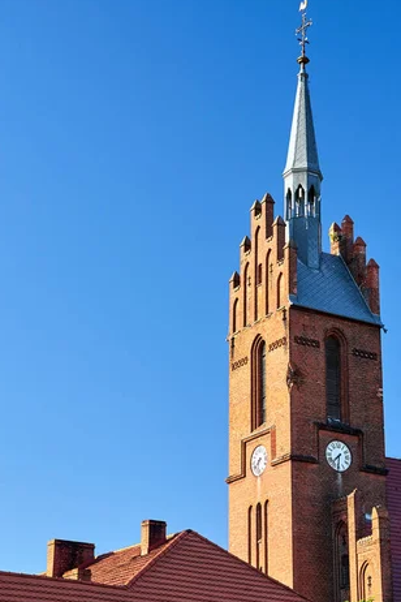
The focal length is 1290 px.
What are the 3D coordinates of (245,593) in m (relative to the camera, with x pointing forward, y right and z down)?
(36.71, 1.28, 8.36)

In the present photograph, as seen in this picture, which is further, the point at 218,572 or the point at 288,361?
the point at 288,361

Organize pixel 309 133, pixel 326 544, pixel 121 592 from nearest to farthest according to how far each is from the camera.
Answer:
1. pixel 121 592
2. pixel 326 544
3. pixel 309 133

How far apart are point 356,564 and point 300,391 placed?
24.6 ft

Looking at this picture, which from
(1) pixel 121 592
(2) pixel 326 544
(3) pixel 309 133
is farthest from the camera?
(3) pixel 309 133

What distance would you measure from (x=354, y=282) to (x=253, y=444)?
875 cm

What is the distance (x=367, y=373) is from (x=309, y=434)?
4.66 meters

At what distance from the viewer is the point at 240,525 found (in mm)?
52944

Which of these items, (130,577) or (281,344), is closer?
(130,577)

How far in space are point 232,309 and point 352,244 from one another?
613cm

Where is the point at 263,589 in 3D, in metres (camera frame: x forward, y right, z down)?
(37.33, 1.84, 8.39)

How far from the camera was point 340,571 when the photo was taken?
49.3 metres

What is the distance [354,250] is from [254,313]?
5.67 metres

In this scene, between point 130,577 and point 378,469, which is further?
point 378,469

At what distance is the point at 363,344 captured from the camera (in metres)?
54.5

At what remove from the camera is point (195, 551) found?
3723 cm

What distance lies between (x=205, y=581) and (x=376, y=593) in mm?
12365

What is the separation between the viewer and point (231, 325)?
187 feet

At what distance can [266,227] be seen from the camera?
55.6 meters

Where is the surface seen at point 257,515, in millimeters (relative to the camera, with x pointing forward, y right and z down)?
(52192, 2300, 8702)

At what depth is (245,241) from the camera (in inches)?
2250

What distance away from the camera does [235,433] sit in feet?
180

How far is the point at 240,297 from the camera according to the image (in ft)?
186
